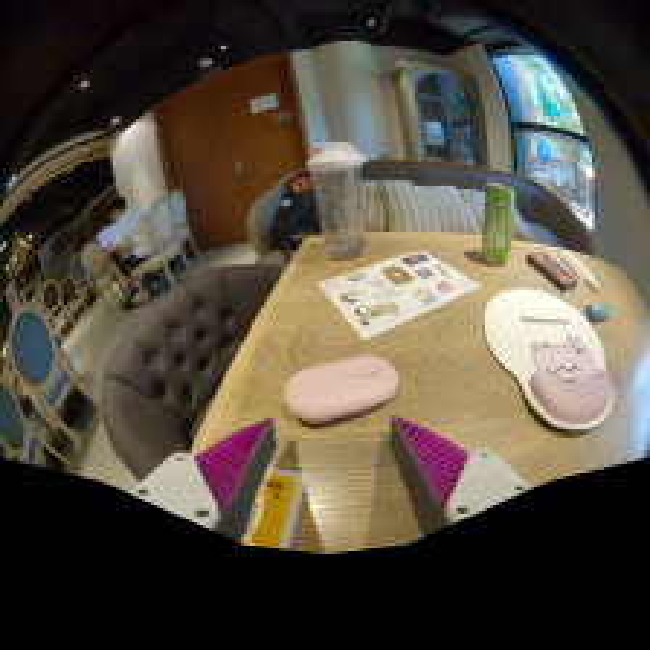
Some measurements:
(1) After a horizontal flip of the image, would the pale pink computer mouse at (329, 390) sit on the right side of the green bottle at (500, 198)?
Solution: yes
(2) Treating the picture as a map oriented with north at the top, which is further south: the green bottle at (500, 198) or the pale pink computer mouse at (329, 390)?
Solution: the pale pink computer mouse
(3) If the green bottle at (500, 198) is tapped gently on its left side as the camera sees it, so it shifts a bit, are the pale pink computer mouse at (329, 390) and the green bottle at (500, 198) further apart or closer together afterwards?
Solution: further apart
